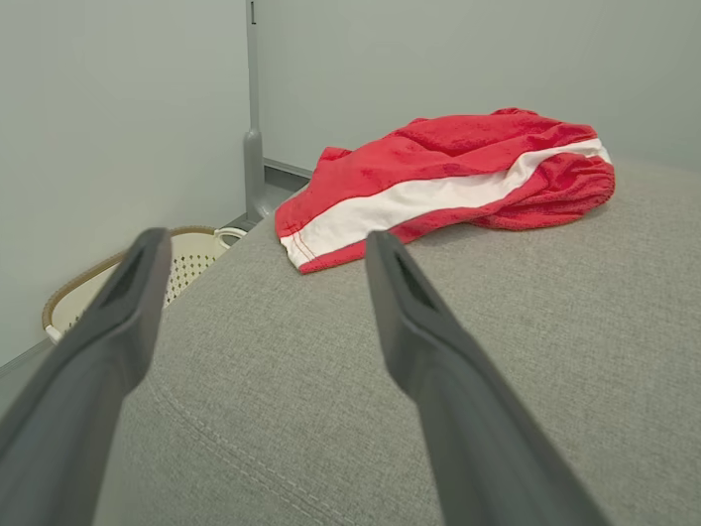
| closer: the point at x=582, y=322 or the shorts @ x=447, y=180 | The point at x=582, y=322. |
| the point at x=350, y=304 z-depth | 33.1 cm. |
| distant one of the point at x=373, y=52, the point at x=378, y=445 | The point at x=373, y=52. |
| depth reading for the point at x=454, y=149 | 45.9 cm. |
